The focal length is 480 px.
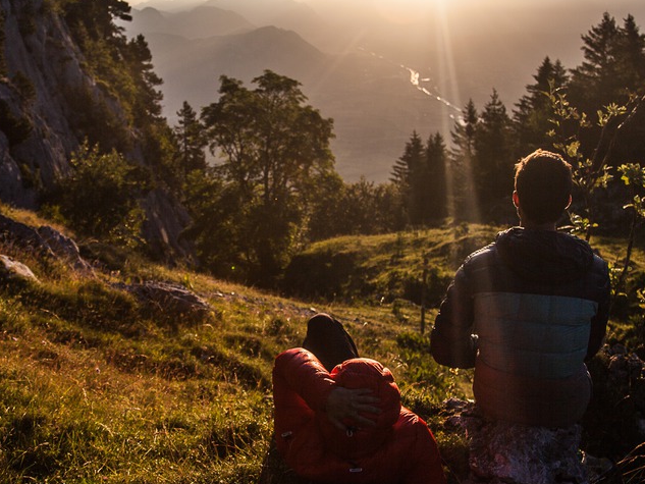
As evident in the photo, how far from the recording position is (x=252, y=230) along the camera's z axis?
1159 inches

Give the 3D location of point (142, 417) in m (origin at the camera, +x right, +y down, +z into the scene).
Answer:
(-1.87, 1.81, 4.82)

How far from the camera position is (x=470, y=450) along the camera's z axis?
4.13 m

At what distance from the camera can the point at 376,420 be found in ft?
10.9

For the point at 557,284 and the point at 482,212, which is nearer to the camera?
the point at 557,284

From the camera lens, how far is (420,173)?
2732 inches

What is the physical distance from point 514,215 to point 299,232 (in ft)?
78.9

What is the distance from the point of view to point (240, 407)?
5.40 metres

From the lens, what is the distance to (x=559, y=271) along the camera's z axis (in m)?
3.55

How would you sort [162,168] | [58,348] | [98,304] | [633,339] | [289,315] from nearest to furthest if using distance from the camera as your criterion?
[58,348] < [98,304] < [633,339] < [289,315] < [162,168]

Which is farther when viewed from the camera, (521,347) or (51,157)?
(51,157)

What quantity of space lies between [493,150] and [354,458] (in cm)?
6529

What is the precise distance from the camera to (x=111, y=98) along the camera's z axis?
47870mm

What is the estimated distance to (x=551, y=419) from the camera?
3910 mm

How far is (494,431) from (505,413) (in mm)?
245

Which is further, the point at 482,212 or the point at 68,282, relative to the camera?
the point at 482,212

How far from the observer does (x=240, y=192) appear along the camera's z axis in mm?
29730

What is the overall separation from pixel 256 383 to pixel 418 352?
5945mm

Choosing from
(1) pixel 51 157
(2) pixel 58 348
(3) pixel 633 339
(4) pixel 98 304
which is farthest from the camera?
(1) pixel 51 157

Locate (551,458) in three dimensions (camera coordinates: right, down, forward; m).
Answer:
(1.68, 1.60, 3.90)

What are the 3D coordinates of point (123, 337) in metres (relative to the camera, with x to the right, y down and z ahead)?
(-3.39, 1.63, 7.82)

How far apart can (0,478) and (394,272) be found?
2620 centimetres

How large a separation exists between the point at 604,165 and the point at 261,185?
25009mm
